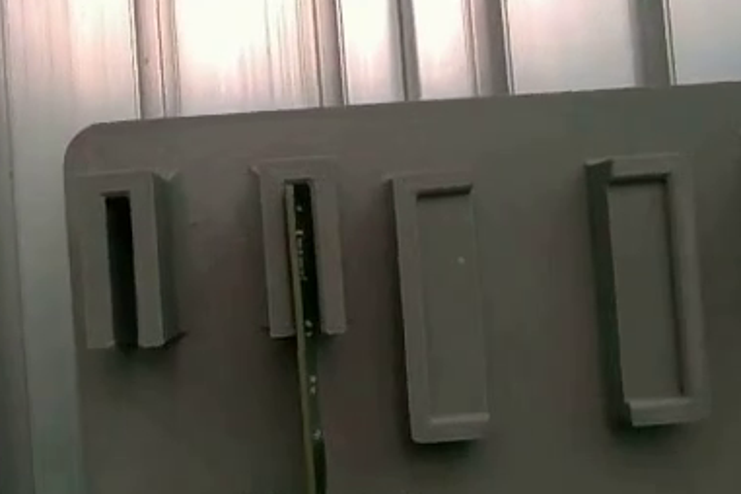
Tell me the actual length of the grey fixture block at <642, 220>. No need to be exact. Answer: Estimated 2 in.
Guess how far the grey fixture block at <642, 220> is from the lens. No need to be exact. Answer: Somewhere near 7 in.
